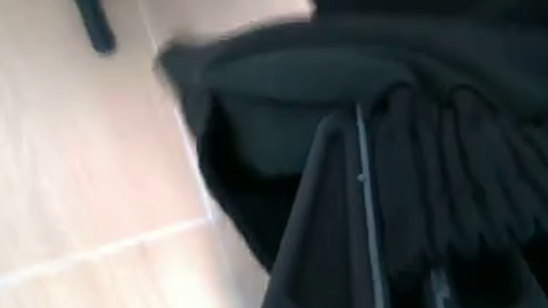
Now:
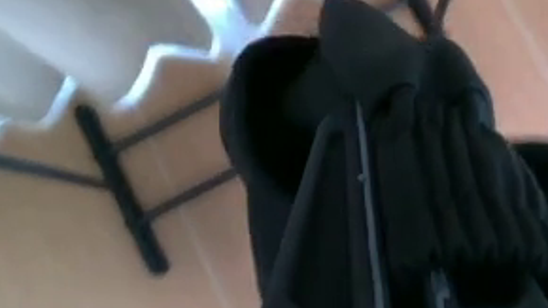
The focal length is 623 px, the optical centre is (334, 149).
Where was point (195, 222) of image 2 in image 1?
[150, 2]
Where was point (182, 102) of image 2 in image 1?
out of view
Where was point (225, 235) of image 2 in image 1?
[180, 23]
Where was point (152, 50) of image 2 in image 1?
out of view
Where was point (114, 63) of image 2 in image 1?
out of view
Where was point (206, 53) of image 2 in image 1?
out of view
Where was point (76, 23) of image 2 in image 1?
out of view
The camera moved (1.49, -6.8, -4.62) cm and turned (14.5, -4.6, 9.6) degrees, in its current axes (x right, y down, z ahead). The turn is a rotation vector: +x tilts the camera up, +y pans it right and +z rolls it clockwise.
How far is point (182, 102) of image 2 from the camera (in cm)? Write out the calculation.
Match in image 1: out of view, so can't triangulate
Depth: about 133.8 cm
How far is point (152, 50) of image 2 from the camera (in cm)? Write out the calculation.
Match in image 1: out of view, so can't triangulate
Depth: about 131.4 cm
